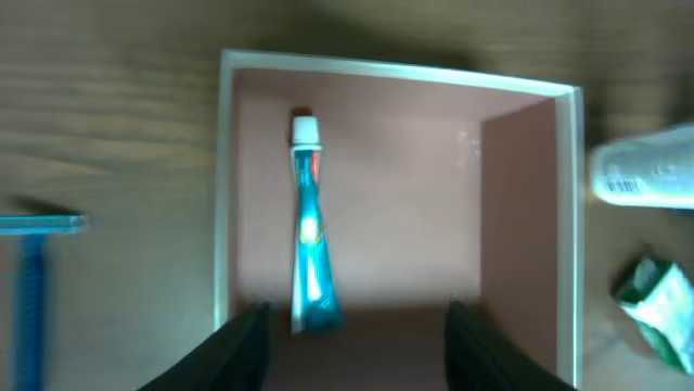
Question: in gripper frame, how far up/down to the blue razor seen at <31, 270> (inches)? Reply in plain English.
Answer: The up/down move of the end effector in its own frame that lines it up with the blue razor seen at <31, 270> is 2.6 inches down.

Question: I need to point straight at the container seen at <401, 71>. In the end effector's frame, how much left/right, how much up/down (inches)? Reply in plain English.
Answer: The sideways and vertical offset from the gripper's axis to the container seen at <401, 71> is 1.1 inches right and 2.0 inches up.

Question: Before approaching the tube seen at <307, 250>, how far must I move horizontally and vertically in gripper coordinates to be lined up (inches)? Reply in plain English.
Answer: To center the tube seen at <307, 250> on the tool axis, the gripper moves 1.1 inches left and 2.9 inches down.

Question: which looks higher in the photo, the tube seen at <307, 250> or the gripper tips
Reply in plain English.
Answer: In the photo, the tube seen at <307, 250> appears higher than the gripper tips.

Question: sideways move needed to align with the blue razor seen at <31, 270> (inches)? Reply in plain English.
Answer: The left/right gap between the gripper fingers and the blue razor seen at <31, 270> measures 7.8 inches left.

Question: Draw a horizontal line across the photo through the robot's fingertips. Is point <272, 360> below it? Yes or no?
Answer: Yes.

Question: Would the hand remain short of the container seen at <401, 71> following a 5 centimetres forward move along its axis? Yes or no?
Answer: yes

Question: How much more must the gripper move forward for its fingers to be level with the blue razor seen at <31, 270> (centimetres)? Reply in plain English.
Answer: Projected onto the approach axis, the distance from the fingertips to the blue razor seen at <31, 270> comes to 10.4 centimetres.

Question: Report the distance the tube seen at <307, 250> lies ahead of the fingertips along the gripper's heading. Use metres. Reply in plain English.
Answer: Projected onto the approach axis, the distance from the fingertips to the tube seen at <307, 250> comes to 0.137 metres.

